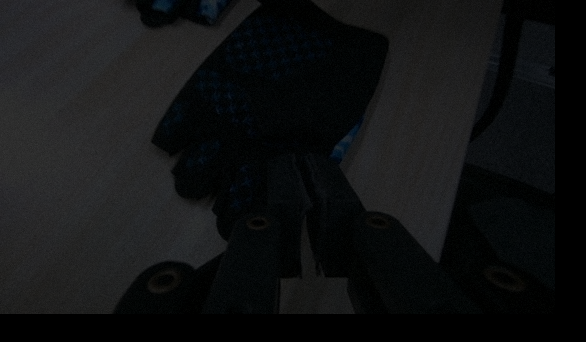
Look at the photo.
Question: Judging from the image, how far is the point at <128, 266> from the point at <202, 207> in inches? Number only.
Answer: 1.4

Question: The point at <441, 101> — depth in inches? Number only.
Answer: 5.8

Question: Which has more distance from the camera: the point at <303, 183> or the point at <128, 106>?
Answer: point at <128, 106>

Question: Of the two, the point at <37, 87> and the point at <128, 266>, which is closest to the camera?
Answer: point at <128, 266>

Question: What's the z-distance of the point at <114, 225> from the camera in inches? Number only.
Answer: 4.6

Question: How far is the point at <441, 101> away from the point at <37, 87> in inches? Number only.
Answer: 8.6

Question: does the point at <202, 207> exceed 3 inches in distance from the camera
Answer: yep

